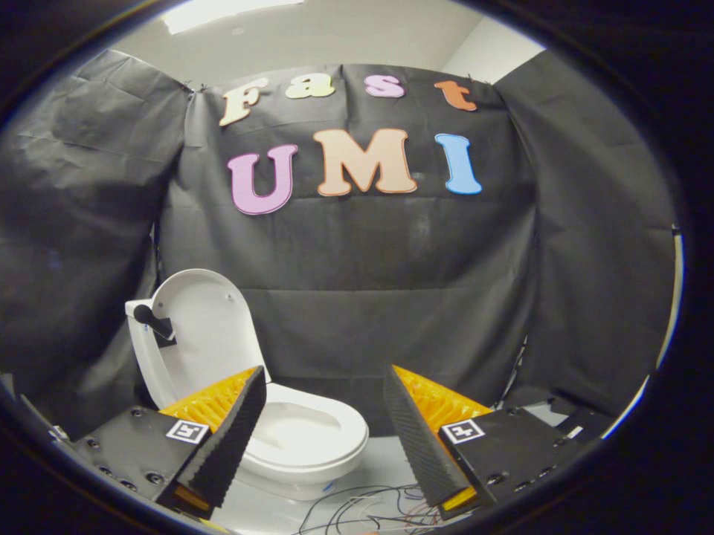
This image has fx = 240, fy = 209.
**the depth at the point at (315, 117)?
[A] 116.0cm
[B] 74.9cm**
[B]

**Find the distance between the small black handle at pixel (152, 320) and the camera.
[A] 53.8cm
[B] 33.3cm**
[B]

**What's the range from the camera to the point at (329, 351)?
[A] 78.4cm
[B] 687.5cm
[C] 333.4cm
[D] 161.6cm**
[A]

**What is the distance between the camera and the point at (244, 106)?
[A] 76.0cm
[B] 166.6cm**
[A]

